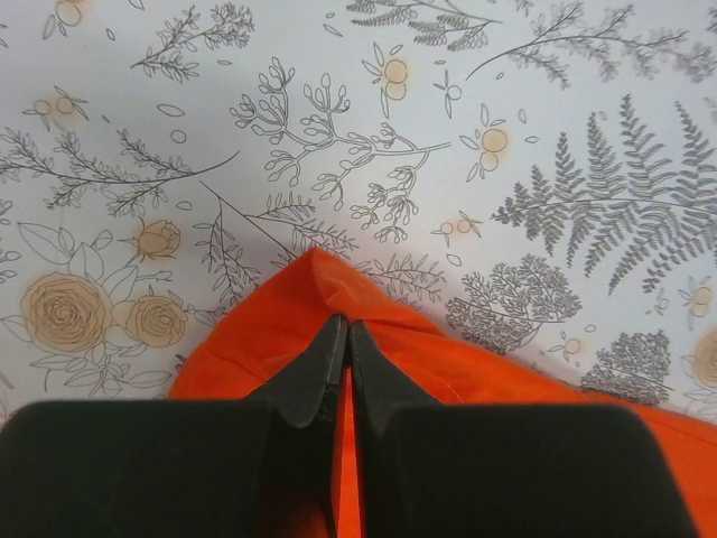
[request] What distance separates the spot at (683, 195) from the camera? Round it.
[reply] Depth: 0.23 m.
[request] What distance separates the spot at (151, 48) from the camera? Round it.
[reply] Depth: 0.18 m.
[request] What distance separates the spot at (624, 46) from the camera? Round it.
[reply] Depth: 0.21 m.
